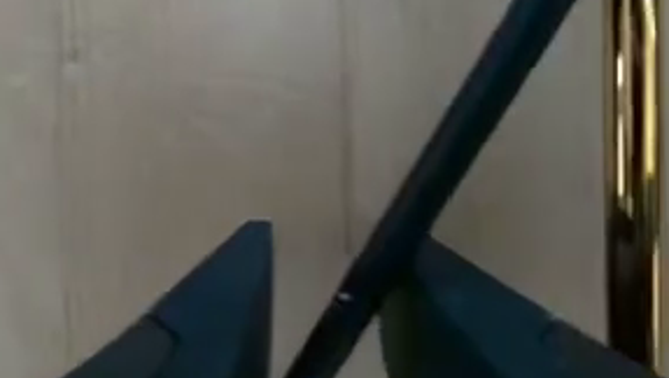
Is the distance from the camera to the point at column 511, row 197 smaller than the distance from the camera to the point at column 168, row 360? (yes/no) no
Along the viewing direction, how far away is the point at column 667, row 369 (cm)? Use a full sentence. The photo places the point at column 667, row 369 at a depth of 11.3 centimeters.
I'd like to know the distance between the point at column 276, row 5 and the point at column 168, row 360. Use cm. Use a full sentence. The direct distance between the point at column 276, row 5 and the point at column 168, row 360 works out to 6.0 centimeters.
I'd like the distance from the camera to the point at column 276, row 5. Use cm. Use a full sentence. The distance between the lens and the point at column 276, row 5 is 10.8 centimeters.
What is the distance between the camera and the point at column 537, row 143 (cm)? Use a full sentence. From the lens, the point at column 537, row 143 is about 10.5 centimeters away.
